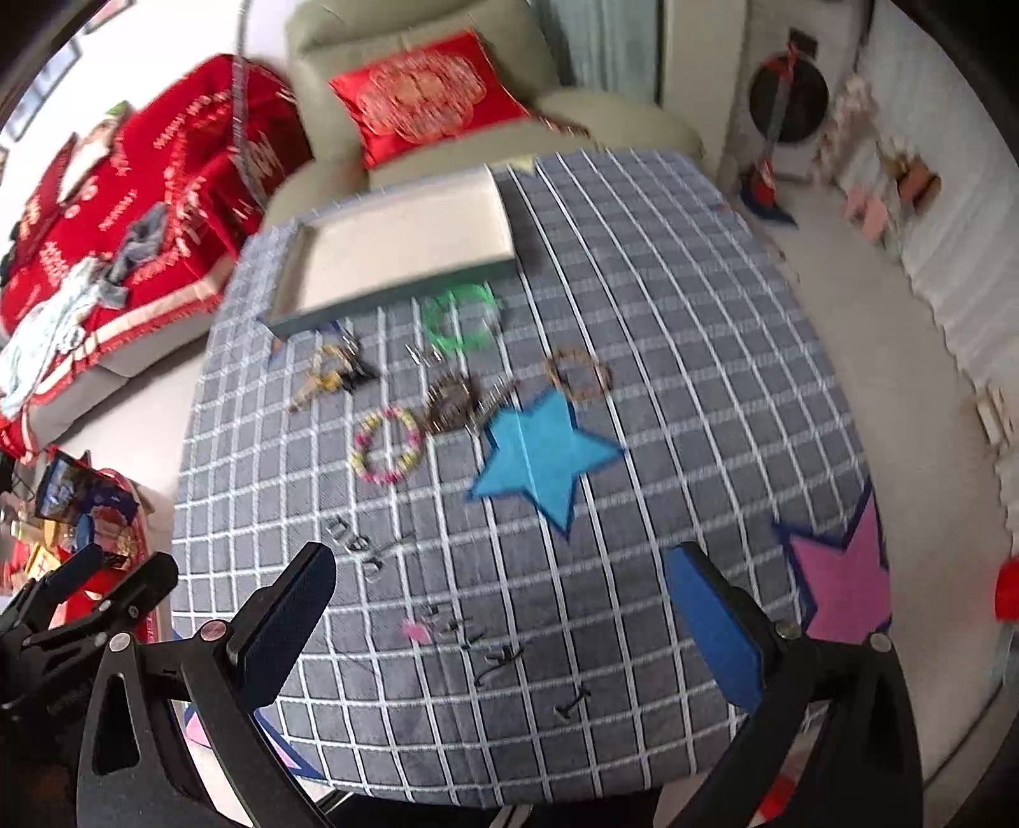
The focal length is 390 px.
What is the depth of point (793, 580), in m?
0.218
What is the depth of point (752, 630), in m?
0.064
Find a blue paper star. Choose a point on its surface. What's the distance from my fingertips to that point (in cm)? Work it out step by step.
Where the fingertips would meet: pixel (502, 543), depth ≈ 12.9 cm
Blue paper star: pixel (539, 458), depth ≈ 28.8 cm
Ahead = object depth − fingertip depth = 28.8 − 12.9 = 15.9 cm
Right of the fingertips ≈ 2.9 cm
Down from the fingertips ≈ -1.9 cm
Total distance = √(ahead² + right² + down²) = √(15.9² + 2.9² + (-1.9)²) = 16.3 cm
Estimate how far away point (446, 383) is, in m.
0.324
